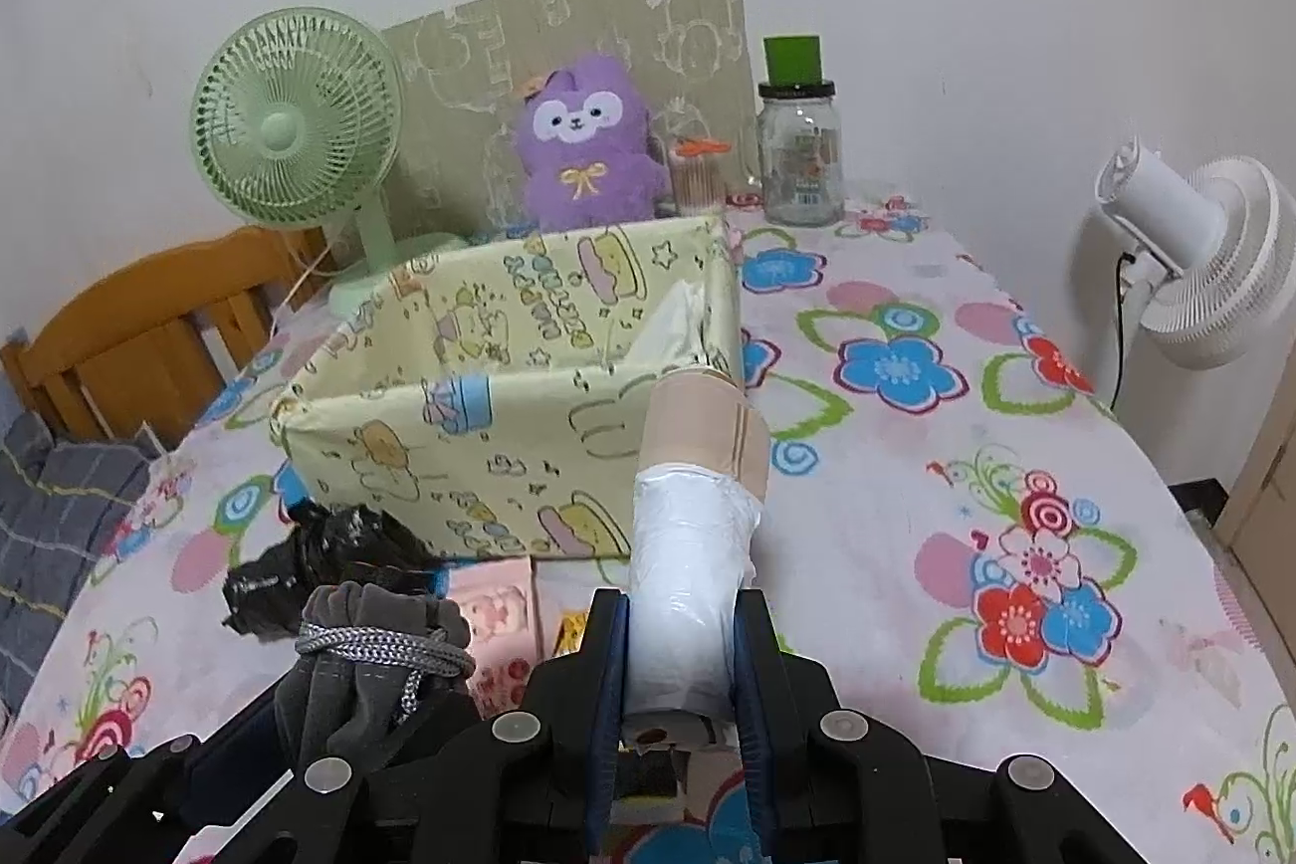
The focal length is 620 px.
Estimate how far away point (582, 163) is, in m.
0.536
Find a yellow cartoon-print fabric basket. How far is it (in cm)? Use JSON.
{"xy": [479, 404], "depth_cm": 21.2}
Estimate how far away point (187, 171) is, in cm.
58.5
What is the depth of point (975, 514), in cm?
26.0
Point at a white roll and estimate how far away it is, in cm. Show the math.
Pixel: (694, 521)
Endpoints: (628, 589), (736, 596)
Apparent size = √((736 - 628)² + (596 - 589)²) = 108 px
Actual size ≈ 2.2 cm
Distance = focal length × actual size / apparent size = 620 × 2.2 / 108 = 12.6 cm
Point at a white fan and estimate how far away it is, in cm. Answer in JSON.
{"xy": [1181, 296], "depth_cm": 51.6}
